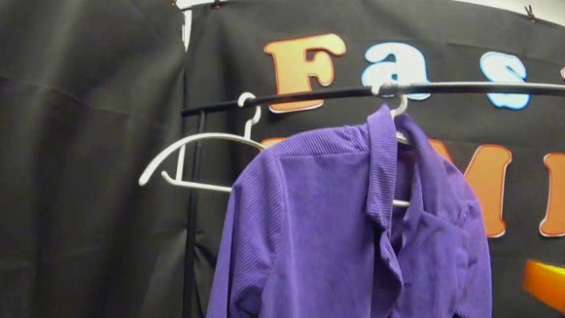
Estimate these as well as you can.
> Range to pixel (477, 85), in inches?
14.7 in
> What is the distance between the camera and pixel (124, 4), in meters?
0.722 m
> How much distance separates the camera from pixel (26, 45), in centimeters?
40.8 cm
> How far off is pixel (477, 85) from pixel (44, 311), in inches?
34.7 in
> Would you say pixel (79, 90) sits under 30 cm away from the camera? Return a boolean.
false
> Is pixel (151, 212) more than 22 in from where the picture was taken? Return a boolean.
true
